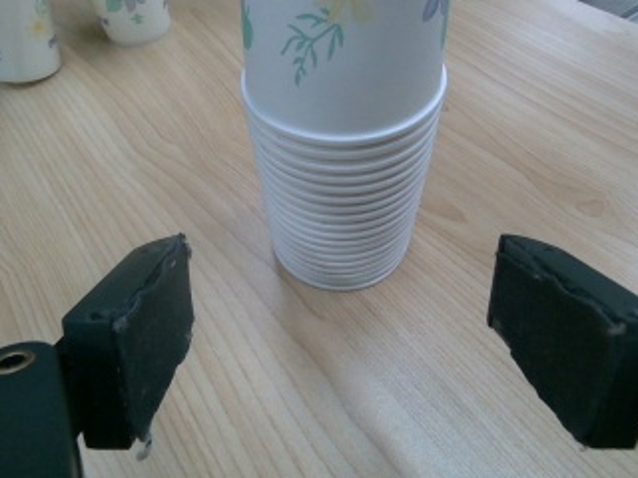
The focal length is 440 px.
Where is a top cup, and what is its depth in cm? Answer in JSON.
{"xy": [343, 54], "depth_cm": 11.4}
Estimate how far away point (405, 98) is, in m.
0.13
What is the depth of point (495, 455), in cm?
16.5
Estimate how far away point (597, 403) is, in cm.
6.9
